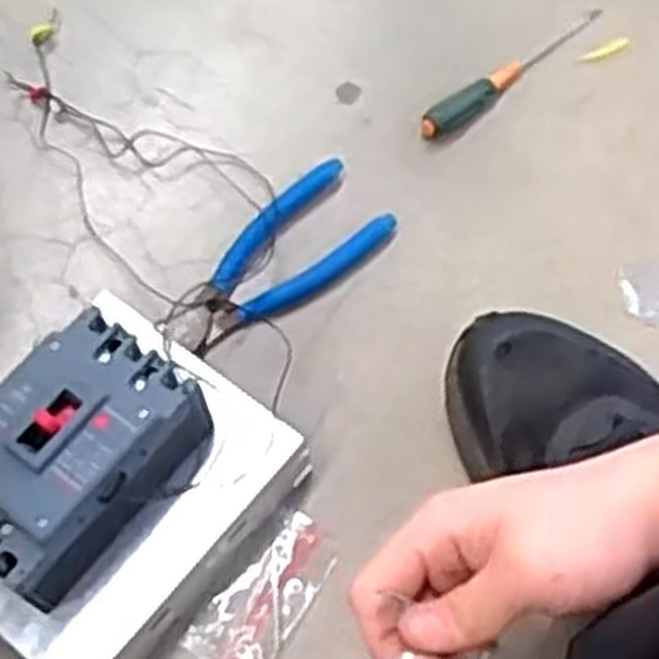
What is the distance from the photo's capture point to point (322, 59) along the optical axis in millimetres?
714

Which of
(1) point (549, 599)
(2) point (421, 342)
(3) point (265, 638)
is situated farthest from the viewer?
(2) point (421, 342)

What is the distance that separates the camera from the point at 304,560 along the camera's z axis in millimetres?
609

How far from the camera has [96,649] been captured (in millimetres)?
550

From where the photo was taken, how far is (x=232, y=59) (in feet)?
2.337

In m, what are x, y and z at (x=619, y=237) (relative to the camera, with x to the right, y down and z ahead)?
(0.174, -0.055, 0.689)

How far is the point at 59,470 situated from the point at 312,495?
159 mm

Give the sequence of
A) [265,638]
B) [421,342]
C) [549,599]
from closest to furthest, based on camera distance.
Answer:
[549,599] < [265,638] < [421,342]

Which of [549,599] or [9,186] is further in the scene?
[9,186]

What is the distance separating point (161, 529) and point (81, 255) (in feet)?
0.582

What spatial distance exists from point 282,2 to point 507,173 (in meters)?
0.180

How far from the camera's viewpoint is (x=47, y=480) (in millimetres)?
519

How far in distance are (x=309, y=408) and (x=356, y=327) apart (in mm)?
55

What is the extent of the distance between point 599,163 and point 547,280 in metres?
0.085

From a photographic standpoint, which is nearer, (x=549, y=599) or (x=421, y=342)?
(x=549, y=599)

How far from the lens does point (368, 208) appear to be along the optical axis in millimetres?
678

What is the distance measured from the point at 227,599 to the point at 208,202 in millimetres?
237

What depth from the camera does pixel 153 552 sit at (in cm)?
57.1

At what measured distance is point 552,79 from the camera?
71.7 cm

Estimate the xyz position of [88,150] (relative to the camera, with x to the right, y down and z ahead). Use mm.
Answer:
(-146, -108, 682)

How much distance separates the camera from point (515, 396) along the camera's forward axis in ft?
1.950

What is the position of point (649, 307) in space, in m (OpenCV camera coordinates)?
(0.189, -0.012, 0.676)

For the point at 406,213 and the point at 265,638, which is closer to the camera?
the point at 265,638
